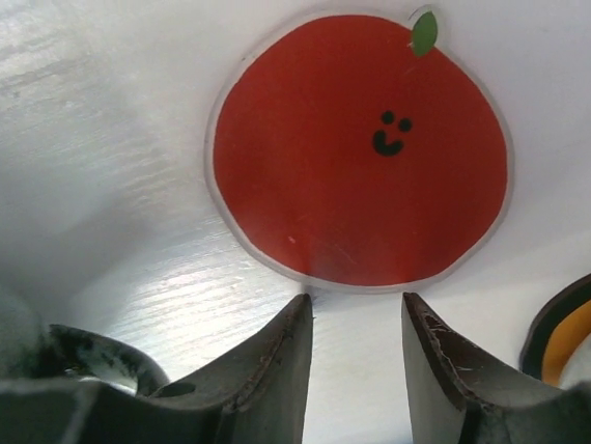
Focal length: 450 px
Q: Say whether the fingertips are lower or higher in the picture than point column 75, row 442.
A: The fingertips are higher in the picture.
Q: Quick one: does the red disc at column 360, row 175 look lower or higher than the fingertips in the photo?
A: The red disc at column 360, row 175 is higher in the photo.
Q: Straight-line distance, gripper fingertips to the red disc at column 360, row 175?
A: I'd put it at 45 millimetres.
